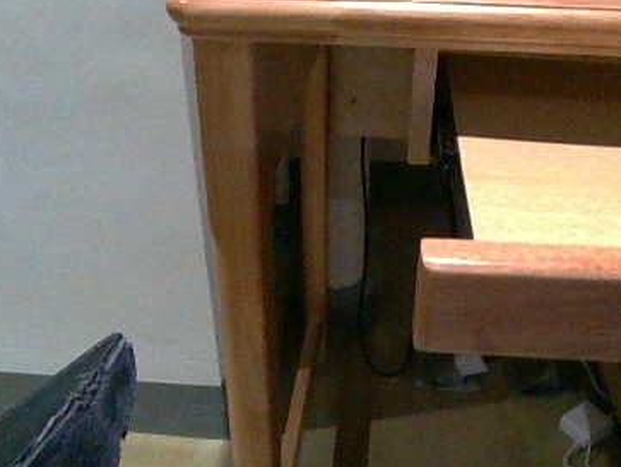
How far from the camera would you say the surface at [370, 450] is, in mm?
1004

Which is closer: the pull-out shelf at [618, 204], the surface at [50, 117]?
pull-out shelf at [618, 204]

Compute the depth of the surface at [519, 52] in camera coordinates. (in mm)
368

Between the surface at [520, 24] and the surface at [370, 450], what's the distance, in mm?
776

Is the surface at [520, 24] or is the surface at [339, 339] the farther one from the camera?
surface at [339, 339]

